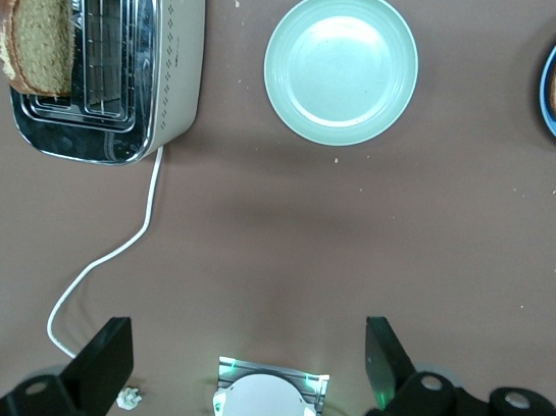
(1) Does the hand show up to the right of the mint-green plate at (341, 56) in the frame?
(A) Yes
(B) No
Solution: B
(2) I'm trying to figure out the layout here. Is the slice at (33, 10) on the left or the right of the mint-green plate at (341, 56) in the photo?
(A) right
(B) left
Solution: B
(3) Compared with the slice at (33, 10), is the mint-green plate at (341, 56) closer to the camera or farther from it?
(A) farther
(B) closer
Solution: A
